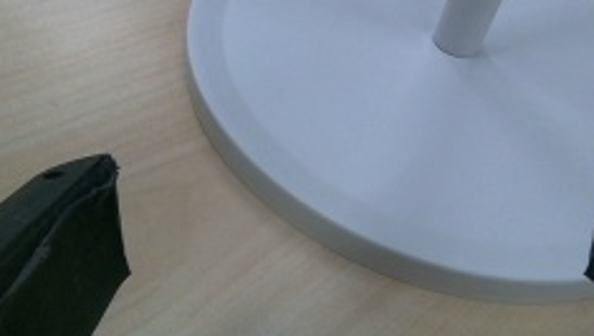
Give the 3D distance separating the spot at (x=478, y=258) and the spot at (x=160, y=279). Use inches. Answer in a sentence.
Going straight from the spot at (x=478, y=258) to the spot at (x=160, y=279) covers 3.6 in.
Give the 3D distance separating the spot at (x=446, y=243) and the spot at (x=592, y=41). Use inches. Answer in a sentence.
Going straight from the spot at (x=446, y=243) to the spot at (x=592, y=41) covers 5.2 in.
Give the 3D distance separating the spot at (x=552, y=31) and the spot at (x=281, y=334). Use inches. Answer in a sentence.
Going straight from the spot at (x=552, y=31) to the spot at (x=281, y=334) covers 6.8 in.
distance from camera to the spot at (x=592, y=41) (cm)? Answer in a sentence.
The spot at (x=592, y=41) lies at roughly 22.9 cm from the camera.
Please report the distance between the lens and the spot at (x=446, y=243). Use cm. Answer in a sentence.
Looking through the camera, the spot at (x=446, y=243) is about 16.0 cm away.
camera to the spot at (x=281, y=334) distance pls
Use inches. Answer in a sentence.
Looking through the camera, the spot at (x=281, y=334) is about 5.9 in away.
